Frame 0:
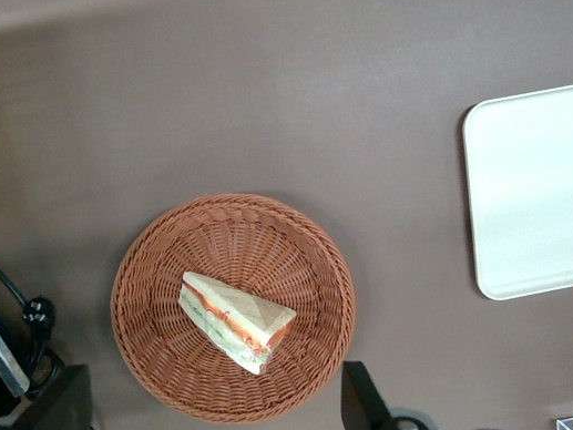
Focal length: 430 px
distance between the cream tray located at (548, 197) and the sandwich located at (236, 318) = 435 mm.
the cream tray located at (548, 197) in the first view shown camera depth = 574 mm.
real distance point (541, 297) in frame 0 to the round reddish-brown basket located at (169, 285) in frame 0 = 504 mm.
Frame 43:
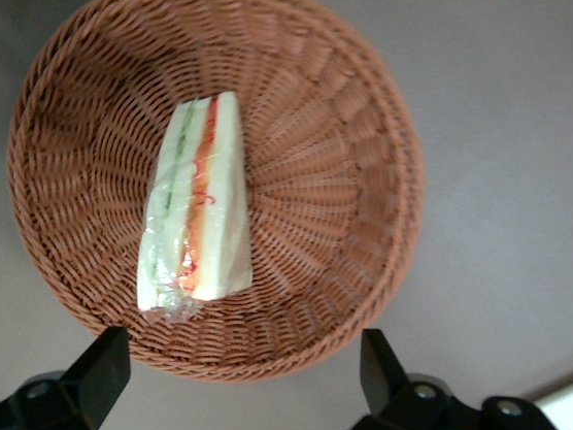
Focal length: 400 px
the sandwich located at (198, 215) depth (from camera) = 228 mm.
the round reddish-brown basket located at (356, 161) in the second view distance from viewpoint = 302 mm.
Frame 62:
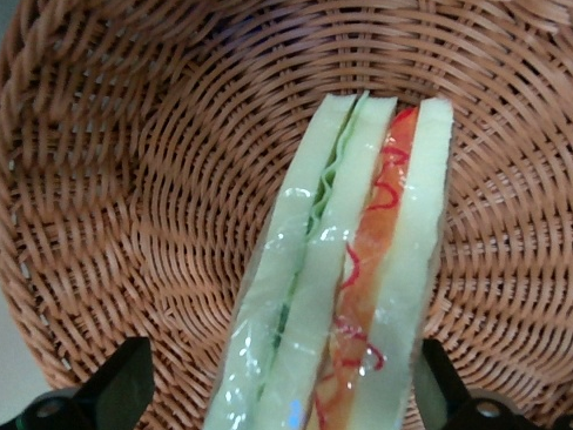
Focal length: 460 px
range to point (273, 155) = 188 mm.
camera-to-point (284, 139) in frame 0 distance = 539 mm.
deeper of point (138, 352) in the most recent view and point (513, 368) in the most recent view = Point (513, 368) in the most recent view.
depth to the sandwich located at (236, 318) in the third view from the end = 461 mm.
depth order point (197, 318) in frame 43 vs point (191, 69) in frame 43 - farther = Point (197, 318) in frame 43.
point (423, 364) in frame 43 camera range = 361 mm.
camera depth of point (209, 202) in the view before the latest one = 233 mm.
